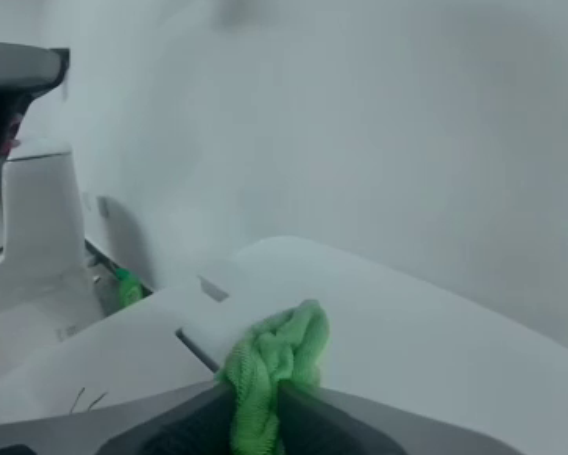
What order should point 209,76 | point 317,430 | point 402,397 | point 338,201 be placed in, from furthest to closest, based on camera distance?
point 209,76
point 338,201
point 402,397
point 317,430

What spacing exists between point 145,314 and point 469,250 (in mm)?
369

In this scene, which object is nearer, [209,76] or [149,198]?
[209,76]

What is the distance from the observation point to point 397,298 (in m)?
0.201

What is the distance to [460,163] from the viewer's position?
0.845ft

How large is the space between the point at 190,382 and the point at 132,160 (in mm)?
739

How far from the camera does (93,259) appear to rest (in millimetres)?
1103

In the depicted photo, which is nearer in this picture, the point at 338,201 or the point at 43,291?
the point at 338,201

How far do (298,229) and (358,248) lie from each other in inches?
4.09

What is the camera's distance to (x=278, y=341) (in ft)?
0.348

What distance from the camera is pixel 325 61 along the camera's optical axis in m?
0.311

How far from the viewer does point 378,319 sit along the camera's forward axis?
17.6cm

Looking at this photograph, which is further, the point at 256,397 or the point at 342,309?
the point at 342,309

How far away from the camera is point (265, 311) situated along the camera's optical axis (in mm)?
176

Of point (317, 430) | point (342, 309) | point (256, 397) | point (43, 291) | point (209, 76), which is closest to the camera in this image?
point (317, 430)

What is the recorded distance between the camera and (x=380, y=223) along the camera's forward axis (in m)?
0.330

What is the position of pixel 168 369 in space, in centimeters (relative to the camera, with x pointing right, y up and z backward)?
(-7.0, -8.7, -11.9)

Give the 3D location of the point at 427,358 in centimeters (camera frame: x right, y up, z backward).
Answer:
(10.4, -8.8, -14.1)

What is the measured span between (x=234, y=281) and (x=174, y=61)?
53.5 cm

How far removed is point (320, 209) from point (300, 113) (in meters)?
0.149

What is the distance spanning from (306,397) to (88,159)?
123.2cm

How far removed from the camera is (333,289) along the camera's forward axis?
20.9 centimetres

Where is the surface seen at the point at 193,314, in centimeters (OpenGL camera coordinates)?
(-6.9, -6.6, -16.5)
